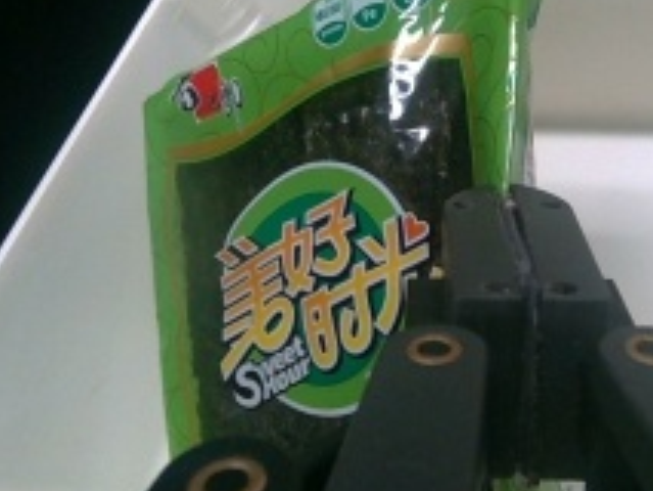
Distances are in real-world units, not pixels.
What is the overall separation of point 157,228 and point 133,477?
91 millimetres

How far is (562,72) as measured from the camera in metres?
0.18

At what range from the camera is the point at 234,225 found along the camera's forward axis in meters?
0.16

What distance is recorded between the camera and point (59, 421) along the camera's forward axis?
0.688 ft

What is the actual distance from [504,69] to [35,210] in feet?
0.47

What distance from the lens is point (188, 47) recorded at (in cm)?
22.8

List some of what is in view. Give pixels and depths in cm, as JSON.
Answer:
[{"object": "green packet", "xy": [320, 268], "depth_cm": 14.2}]

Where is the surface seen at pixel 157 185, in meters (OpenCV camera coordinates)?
(-0.042, -0.016, 0.181)

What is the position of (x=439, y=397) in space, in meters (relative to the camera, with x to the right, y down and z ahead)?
(0.011, 0.015, 0.064)

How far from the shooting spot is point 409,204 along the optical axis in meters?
0.13

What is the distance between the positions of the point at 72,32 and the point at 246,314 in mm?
927

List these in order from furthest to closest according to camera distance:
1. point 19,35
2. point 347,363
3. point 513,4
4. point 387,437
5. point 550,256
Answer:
point 19,35 → point 347,363 → point 513,4 → point 550,256 → point 387,437

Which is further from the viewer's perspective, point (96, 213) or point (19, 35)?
point (19, 35)

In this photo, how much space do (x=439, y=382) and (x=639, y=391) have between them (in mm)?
19

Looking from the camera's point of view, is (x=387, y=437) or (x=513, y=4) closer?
(x=387, y=437)

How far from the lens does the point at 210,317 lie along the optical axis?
0.17 meters

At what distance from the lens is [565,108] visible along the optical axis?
7.72 inches

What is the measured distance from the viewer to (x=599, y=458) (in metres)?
0.07
